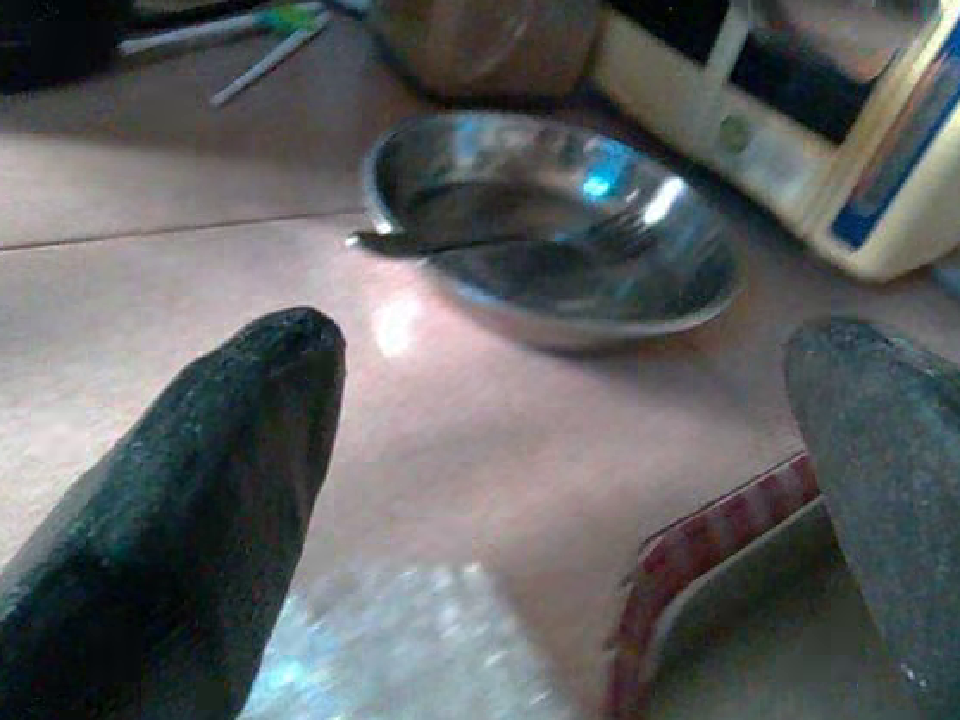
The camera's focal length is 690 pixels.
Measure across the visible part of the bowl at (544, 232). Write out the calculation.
True size ~ 14.9 cm
Opposite edges: (366, 173), (734, 295)
Apparent size = sqrt((734 - 366)**2 + (295 - 173)**2) = 388 px
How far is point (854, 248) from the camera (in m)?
0.318
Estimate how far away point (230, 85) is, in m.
0.358
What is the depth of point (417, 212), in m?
0.289
